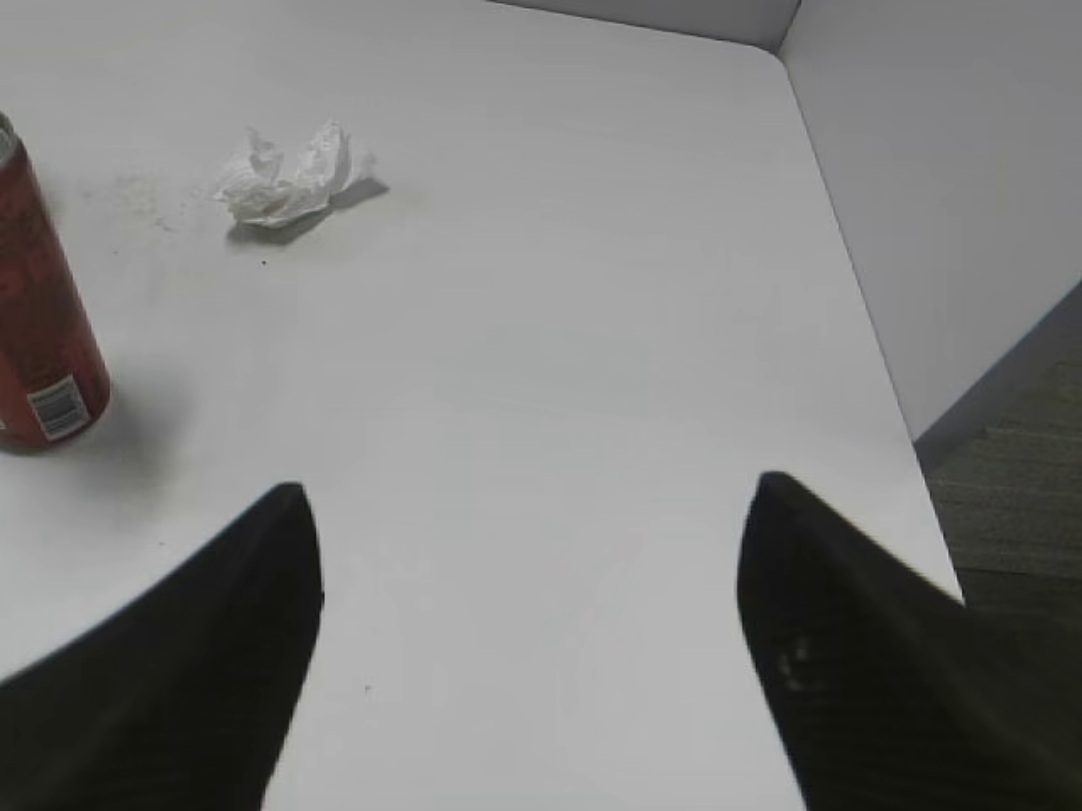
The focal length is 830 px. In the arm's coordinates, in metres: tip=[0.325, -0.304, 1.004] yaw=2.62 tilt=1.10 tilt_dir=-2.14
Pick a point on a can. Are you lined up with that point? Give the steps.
Can: at (41, 321)
Where the gripper would land, going straight down: below the image
Error right in the image: about -0.167 m
Error up in the image: about 0.159 m
Image right, in the arm's axes = (cos(yaw), sin(yaw)) = (cos(2.62), sin(2.62)) = (-0.867, 0.498)
Image up, in the arm's axes = (-sin(yaw), cos(yaw)) = (-0.498, -0.867)
Move = error right * image right + error up * image up = -0.167 * (-0.867, 0.498) + 0.159 * (-0.498, -0.867) = (0.066, -0.221) m
New position = tip + move = (0.325, -0.304) + (0.066, -0.221) = (0.391, -0.525) m
Distance to move = sqrt(0.066^2 + (-0.221)^2) = 0.231 m
Lined up (within 0.02 m)? 0.231 >= 0.02, so no
